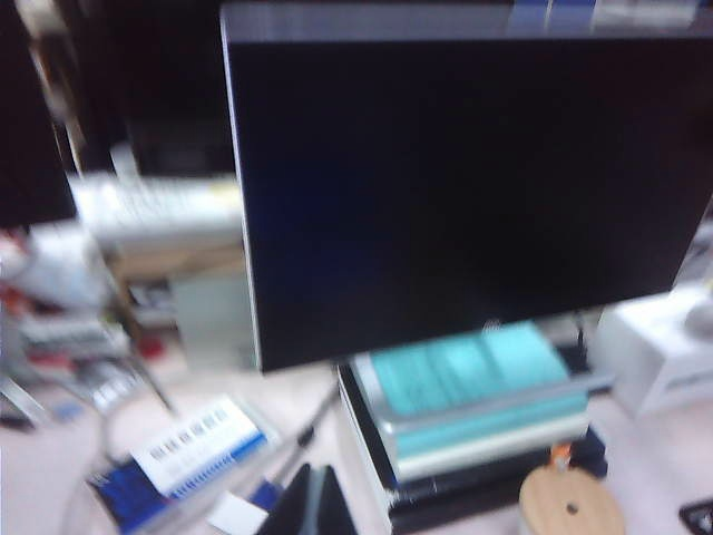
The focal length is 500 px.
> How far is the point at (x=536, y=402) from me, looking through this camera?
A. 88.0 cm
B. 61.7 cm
B. 61.7 cm
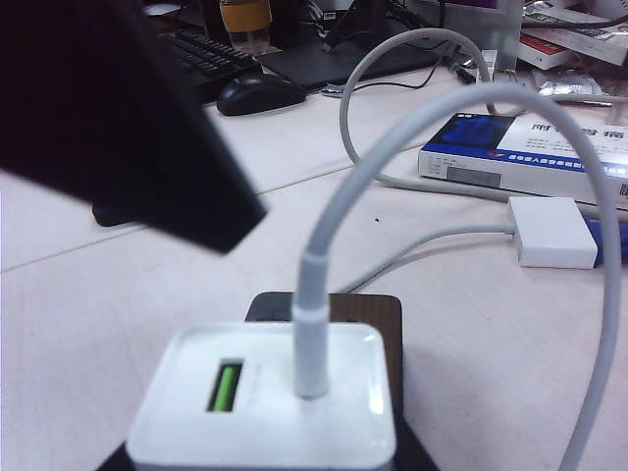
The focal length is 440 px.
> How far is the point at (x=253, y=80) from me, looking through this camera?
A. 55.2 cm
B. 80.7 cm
A. 55.2 cm
